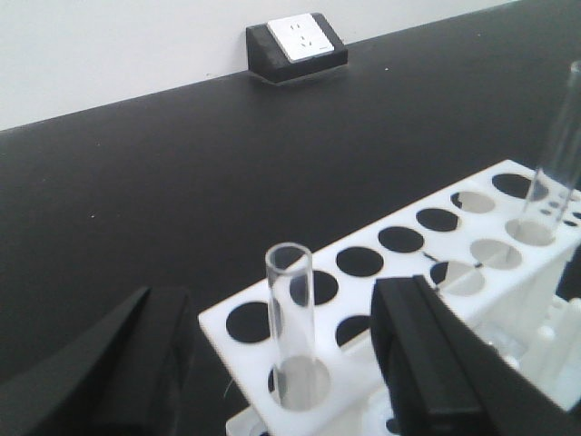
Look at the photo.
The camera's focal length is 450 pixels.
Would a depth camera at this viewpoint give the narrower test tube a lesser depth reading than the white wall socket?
yes
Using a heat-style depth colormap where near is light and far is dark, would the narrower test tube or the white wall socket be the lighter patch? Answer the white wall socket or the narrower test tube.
the narrower test tube
